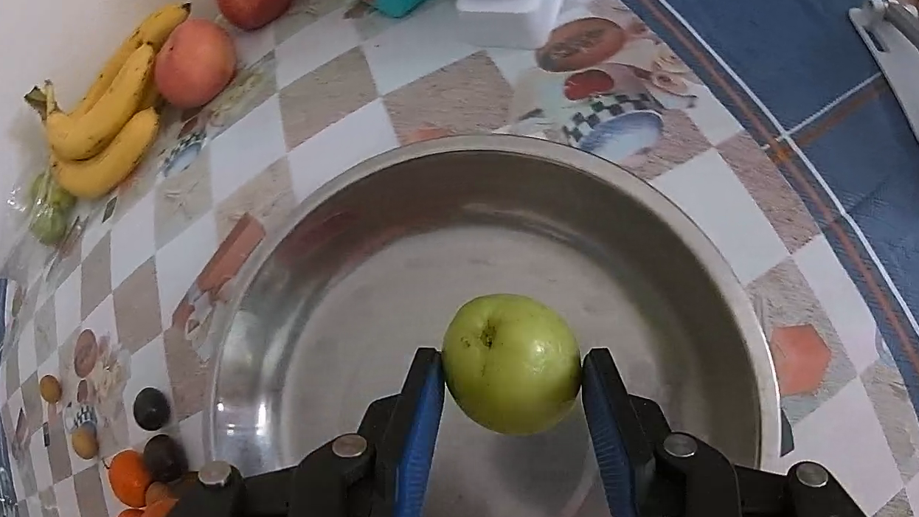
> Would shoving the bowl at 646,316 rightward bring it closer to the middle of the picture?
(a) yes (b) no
(b)
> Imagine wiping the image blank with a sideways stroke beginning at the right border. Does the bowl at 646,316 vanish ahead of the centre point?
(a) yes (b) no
(a)
